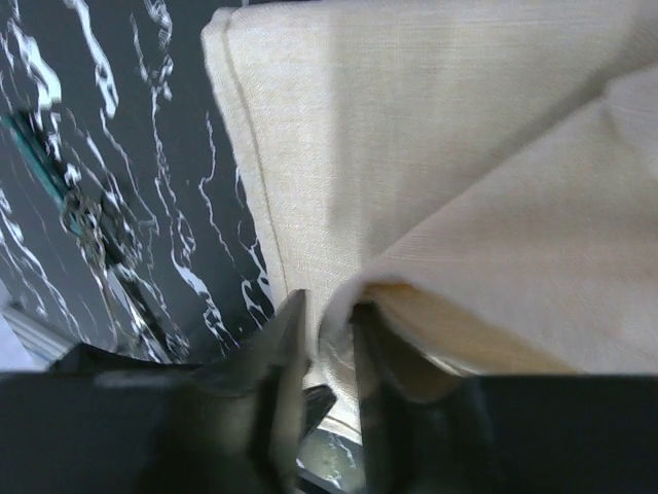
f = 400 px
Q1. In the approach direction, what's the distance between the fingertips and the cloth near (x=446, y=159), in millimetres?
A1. Approximately 30 millimeters.

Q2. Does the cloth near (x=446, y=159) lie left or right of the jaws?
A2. Right.

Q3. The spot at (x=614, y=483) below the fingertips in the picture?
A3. Yes.

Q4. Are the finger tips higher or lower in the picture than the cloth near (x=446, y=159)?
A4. Lower.

